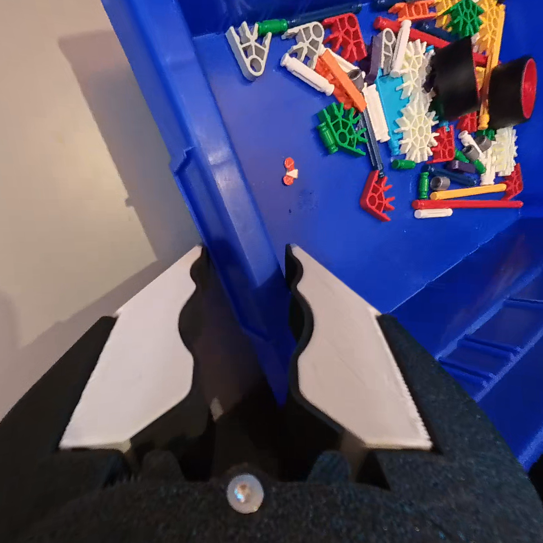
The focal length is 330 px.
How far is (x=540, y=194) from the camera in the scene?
1.000 feet

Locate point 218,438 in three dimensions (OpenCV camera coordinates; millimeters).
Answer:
(-31, 97, 184)

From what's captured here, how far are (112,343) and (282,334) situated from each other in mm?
70

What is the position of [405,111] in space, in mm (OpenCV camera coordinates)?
(87, -104, 227)

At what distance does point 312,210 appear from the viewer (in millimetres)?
198

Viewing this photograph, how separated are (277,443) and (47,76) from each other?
0.704ft

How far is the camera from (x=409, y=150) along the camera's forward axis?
234 millimetres

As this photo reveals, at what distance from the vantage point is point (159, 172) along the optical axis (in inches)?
6.32

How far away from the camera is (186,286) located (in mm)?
104

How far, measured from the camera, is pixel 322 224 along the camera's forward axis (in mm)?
202

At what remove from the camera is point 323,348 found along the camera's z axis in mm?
83

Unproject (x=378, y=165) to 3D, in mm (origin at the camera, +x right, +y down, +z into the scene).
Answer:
(67, -66, 217)

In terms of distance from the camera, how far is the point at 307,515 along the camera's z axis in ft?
0.157

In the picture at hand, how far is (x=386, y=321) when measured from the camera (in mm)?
93
